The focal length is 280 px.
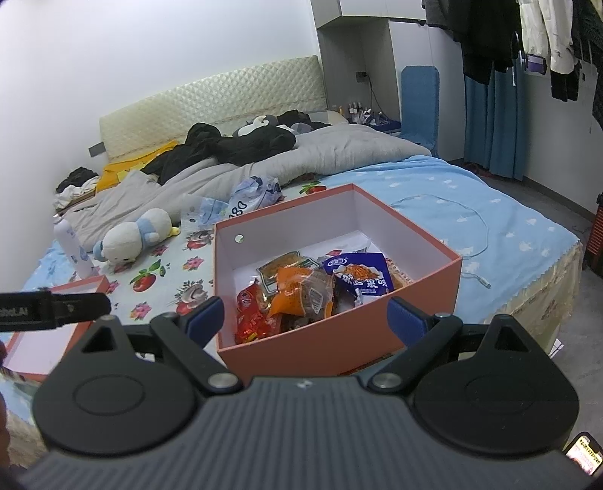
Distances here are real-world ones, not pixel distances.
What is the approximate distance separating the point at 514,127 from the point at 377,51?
1.212 m

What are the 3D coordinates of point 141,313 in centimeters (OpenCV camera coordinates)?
(-35.0, 16.9, 50.2)

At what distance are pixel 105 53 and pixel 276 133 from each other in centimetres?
182.9

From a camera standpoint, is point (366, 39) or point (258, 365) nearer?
point (258, 365)

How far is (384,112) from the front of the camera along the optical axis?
2.005m

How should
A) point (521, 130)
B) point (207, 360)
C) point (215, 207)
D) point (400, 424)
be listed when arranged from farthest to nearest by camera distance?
point (521, 130), point (215, 207), point (207, 360), point (400, 424)

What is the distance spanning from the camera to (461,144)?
6.946 feet

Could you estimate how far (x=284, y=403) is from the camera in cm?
4.9

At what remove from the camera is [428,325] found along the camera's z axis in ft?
0.296

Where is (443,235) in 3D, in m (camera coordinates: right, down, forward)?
(0.293, 0.005, 0.548)

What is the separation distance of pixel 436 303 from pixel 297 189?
2.169 ft

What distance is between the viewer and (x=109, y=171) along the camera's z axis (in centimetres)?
167.7

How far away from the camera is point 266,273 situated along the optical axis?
0.530m

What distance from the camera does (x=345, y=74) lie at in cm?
200.2

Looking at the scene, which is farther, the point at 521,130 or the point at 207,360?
the point at 521,130

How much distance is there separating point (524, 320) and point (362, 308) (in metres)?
0.374

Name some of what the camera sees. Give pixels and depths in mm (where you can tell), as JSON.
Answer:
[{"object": "blue packet", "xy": [359, 277], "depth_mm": 436}, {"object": "red packet", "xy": [252, 320], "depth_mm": 392}, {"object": "box lid", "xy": [81, 288]}, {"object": "white cable", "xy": [484, 283]}, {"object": "open salmon-pink box", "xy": [339, 346], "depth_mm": 291}, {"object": "orange packet", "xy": [297, 292], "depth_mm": 383}]

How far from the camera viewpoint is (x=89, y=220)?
930 mm
